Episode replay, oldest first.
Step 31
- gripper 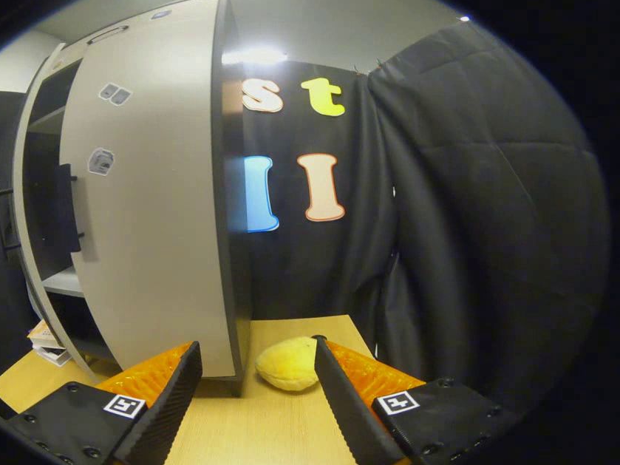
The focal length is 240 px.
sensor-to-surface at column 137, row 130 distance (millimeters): 229
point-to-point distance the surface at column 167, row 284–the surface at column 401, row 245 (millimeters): 903
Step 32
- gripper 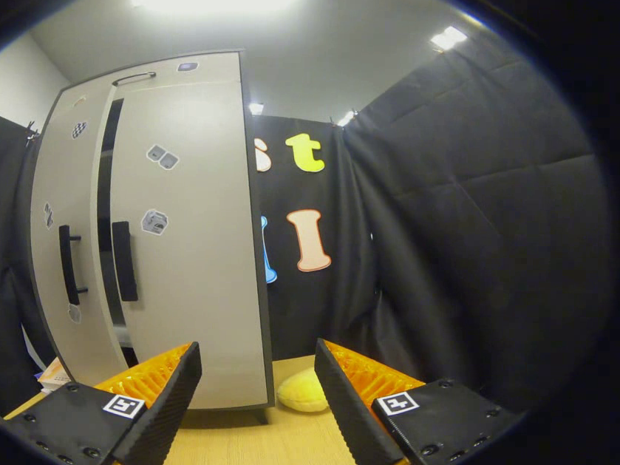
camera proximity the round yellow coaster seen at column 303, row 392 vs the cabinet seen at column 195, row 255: cabinet
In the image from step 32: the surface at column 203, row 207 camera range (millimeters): 350
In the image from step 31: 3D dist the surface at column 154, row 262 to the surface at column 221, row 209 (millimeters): 135
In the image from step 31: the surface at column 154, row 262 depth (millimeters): 287
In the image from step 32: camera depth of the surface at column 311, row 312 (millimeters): 1007
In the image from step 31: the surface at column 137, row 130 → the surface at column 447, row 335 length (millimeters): 1004
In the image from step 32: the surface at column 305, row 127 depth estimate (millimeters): 1300
